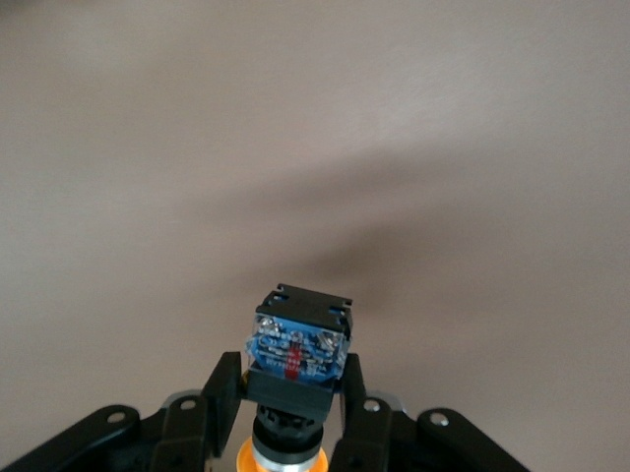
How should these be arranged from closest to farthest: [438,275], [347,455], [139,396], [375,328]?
1. [347,455]
2. [438,275]
3. [375,328]
4. [139,396]

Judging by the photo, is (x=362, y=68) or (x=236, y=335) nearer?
(x=362, y=68)

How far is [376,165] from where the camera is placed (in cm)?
34.5

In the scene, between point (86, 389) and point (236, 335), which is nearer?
point (236, 335)

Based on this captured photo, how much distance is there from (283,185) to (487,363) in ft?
0.867

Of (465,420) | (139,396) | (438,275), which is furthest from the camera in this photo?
(139,396)

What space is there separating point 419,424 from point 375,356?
0.294 meters

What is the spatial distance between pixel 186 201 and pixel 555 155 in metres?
0.341

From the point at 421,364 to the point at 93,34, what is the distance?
0.454 metres

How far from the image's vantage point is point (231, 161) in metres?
0.367

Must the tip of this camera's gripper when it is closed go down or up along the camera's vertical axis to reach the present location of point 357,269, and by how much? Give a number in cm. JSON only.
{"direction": "up", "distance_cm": 2.8}

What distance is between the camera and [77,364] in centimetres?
46.2

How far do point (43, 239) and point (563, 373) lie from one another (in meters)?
0.563

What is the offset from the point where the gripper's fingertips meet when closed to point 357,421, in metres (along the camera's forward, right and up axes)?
(-0.055, 0.022, 0.007)

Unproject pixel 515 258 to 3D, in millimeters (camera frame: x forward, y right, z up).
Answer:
(343, 179, -19)

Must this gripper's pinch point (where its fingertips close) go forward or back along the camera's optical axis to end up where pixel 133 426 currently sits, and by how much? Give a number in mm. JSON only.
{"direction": "back", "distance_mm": 56}

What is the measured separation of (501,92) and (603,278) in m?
0.188

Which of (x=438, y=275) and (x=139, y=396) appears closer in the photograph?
(x=438, y=275)

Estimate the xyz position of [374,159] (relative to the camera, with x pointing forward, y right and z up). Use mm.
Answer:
(343, 51, 70)

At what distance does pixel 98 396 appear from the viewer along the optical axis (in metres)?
0.470

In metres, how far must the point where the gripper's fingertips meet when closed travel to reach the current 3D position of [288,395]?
0.023

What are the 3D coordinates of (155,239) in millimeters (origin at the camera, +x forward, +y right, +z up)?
(402, -172, -2)

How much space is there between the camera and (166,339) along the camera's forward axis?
1.414 ft

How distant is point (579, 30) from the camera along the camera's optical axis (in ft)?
0.961

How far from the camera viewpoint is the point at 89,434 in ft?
0.334

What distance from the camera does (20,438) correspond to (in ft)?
1.672

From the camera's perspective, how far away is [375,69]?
0.325 metres
